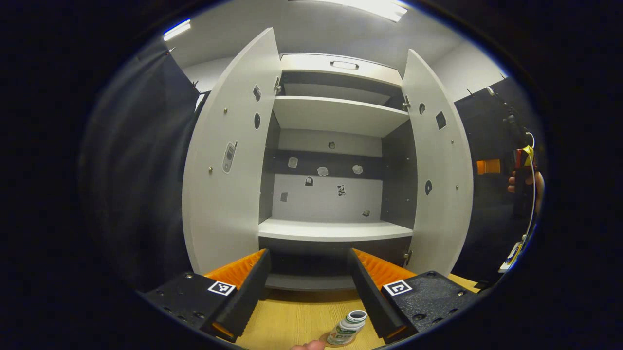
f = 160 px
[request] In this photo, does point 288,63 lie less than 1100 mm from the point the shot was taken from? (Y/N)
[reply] Y.
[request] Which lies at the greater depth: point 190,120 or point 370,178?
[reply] Point 190,120.
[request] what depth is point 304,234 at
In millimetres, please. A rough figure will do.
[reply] 387 mm.
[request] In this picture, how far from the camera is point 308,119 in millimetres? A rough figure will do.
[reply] 582 mm.
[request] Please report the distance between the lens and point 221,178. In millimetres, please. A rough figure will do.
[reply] 205 mm.
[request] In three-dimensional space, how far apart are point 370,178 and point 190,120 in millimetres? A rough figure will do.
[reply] 1230 mm.
